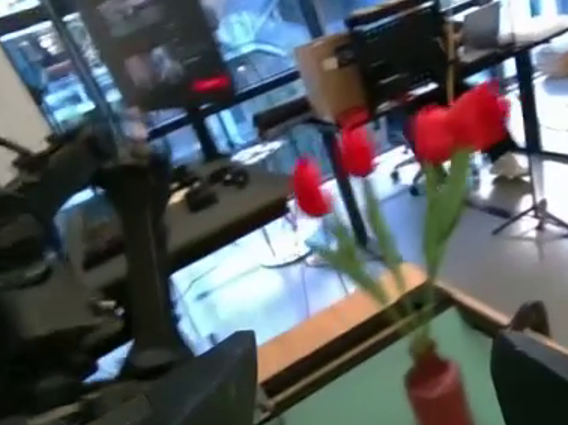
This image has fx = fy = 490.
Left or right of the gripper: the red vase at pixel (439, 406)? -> Right
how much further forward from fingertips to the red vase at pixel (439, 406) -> 299 millimeters
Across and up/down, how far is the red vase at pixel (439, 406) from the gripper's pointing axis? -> Right 85 millimeters, down 237 millimeters
